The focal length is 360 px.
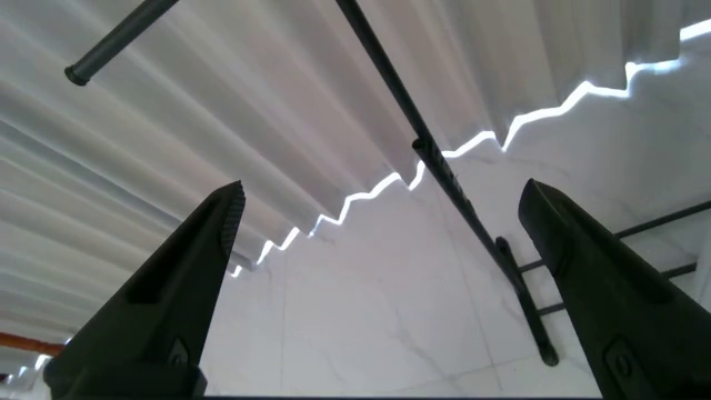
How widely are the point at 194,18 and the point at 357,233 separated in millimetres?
977

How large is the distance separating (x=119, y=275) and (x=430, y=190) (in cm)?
162.0

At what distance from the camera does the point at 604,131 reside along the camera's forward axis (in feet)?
3.948

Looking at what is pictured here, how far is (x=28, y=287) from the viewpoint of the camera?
181.3cm

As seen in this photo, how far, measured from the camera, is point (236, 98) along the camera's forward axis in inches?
46.84

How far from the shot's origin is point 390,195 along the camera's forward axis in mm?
1560

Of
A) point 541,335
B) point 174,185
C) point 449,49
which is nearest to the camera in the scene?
point 541,335

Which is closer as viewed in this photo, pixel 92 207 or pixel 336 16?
pixel 336 16

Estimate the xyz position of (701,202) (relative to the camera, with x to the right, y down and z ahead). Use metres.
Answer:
(0.940, 0.004, 0.958)

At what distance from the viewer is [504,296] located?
3.508ft

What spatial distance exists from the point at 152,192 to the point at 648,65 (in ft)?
6.148

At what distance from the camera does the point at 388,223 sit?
1.485 metres

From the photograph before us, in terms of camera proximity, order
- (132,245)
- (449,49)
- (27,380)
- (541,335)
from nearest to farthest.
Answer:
1. (541,335)
2. (449,49)
3. (132,245)
4. (27,380)

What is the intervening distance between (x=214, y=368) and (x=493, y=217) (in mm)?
1363

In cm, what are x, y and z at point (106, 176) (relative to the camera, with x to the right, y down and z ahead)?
(-91.5, -9.3, 130.2)

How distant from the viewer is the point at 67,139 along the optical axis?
1.193 metres

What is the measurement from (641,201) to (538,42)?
1.898 feet

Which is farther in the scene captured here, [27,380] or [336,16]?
[27,380]

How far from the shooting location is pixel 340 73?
1.164m

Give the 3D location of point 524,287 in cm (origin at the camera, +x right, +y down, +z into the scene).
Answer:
(49.8, 25.1, 103.7)

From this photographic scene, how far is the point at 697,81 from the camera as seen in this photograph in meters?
1.141

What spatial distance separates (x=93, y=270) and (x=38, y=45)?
120.9cm

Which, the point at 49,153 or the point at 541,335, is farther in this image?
the point at 49,153
